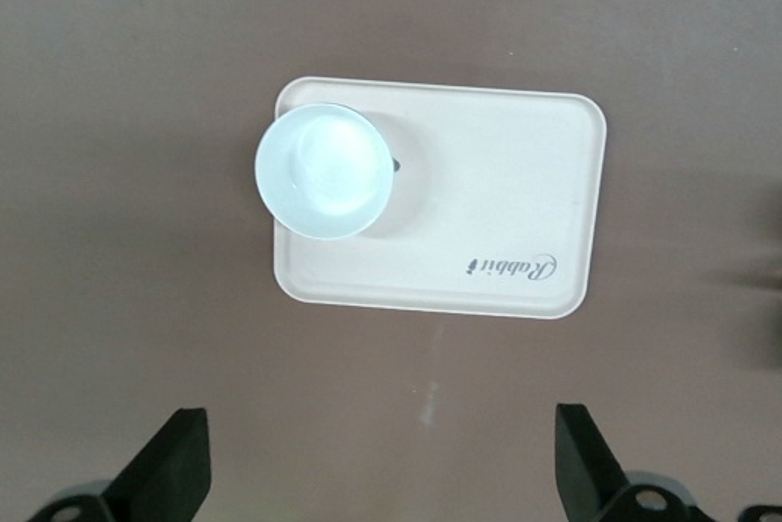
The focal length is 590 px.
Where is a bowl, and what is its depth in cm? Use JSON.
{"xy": [322, 171], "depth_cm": 54.8}
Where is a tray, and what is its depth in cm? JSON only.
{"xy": [508, 206], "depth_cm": 56.6}
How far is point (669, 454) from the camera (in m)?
0.618
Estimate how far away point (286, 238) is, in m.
0.579
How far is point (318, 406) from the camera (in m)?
0.619
